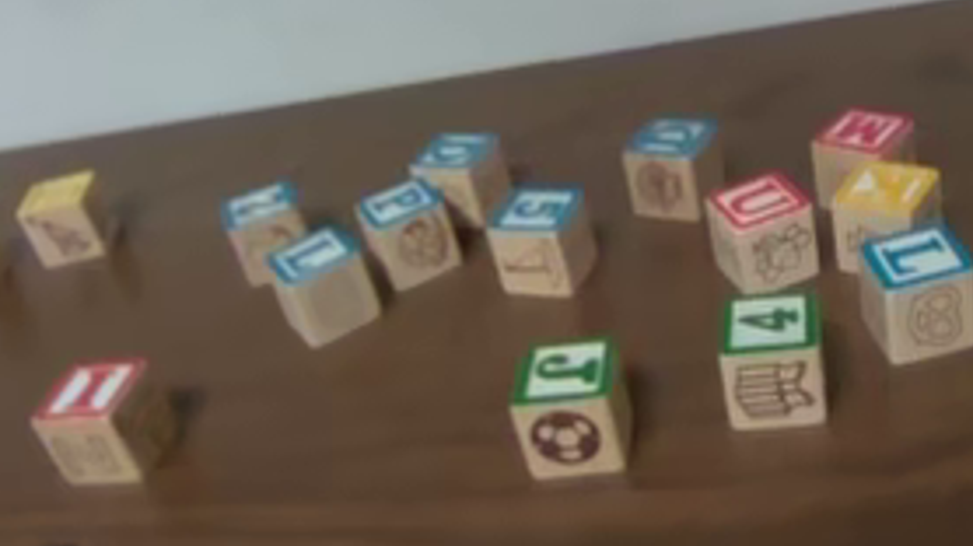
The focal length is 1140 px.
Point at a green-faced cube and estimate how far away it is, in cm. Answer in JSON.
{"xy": [775, 330], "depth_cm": 34.7}
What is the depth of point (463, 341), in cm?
42.2
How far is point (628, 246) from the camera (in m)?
0.456
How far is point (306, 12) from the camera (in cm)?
61.7
